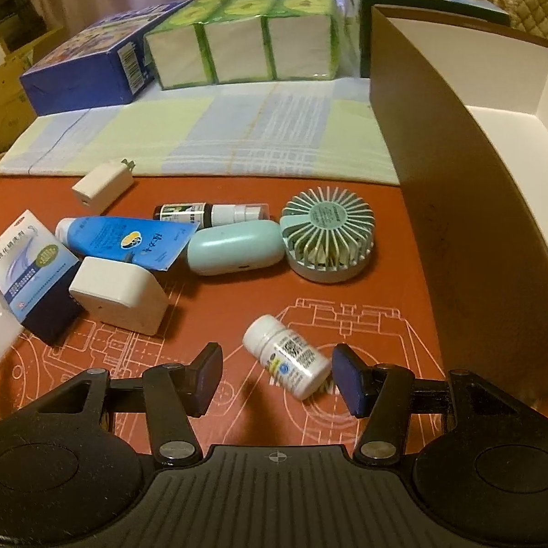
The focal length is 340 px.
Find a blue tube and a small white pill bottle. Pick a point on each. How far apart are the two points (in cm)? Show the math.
Blue tube: pixel (149, 244), depth: about 22.8 cm
Small white pill bottle: pixel (297, 366), depth: about 17.0 cm
Difference across the image: about 12.0 cm
Depth difference = 22.8 - 17.0 = 5.8 cm
Straight-line distance = sqrt(difference across the image^2 + depth difference^2) = sqrt(12.0^2 + 5.8^2) = 13.3 cm
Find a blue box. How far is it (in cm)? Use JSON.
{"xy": [100, 68], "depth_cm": 36.9}
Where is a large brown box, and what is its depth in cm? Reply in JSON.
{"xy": [508, 141], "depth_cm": 29.7}
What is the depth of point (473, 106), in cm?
33.5
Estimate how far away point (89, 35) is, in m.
0.435
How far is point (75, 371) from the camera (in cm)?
20.2
